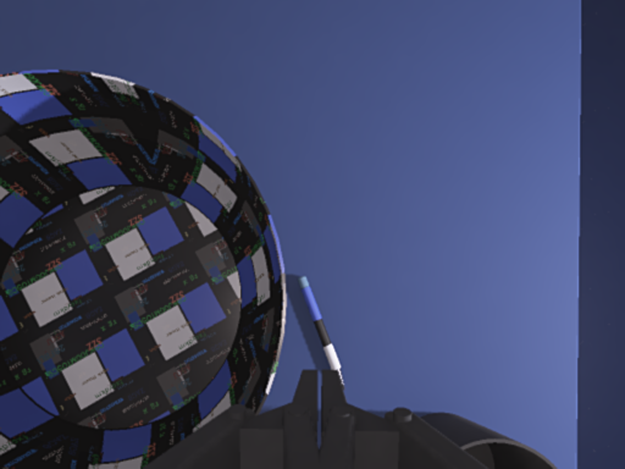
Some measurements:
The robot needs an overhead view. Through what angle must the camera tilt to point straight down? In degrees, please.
Approx. 9°.
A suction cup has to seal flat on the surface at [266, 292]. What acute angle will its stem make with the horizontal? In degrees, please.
Approx. 19°.
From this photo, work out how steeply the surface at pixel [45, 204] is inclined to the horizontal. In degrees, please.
Approx. 61°.
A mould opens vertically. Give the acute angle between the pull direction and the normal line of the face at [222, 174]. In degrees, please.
Approx. 75°.
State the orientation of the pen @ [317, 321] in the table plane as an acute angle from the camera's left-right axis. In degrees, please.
Approx. 69°.
